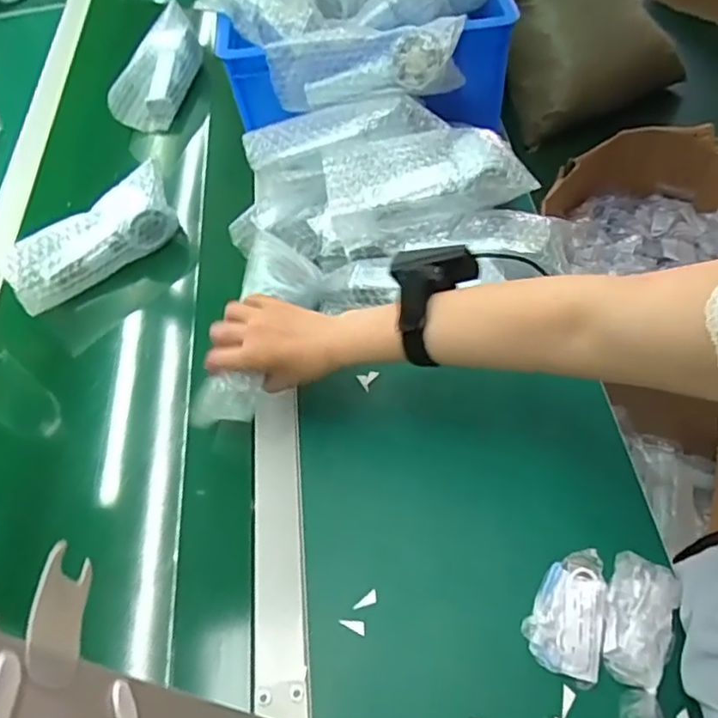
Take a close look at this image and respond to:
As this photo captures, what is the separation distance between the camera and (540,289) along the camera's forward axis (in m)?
0.406

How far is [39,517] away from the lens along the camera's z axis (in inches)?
36.30

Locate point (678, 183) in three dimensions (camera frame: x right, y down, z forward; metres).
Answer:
(0.689, -0.380, 1.291)

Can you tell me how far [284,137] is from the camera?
0.641m

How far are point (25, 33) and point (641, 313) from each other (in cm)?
117.4

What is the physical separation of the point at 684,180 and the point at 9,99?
4.380 ft

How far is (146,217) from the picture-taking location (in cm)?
72.3

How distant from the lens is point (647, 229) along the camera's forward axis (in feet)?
4.304

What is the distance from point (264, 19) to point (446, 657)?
0.652 m

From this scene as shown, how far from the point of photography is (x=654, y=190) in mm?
1334

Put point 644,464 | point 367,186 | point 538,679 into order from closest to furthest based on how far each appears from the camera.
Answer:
point 538,679 < point 367,186 < point 644,464

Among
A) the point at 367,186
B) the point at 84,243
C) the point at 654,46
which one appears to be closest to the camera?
the point at 367,186

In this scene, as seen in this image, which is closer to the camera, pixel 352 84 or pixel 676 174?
pixel 352 84

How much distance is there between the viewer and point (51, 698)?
162mm

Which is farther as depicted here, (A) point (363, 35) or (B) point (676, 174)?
(B) point (676, 174)

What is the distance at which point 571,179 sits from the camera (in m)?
1.248

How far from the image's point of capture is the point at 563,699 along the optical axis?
0.454 metres

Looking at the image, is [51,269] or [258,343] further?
[51,269]

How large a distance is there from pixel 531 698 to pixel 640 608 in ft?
0.344

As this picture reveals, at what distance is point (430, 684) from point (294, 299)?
0.352 meters

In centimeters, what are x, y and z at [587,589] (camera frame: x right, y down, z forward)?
(17.9, 18.0, 48.3)

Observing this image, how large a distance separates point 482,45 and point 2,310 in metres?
0.650

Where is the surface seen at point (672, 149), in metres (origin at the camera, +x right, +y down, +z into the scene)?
(0.645, -0.433, 1.230)
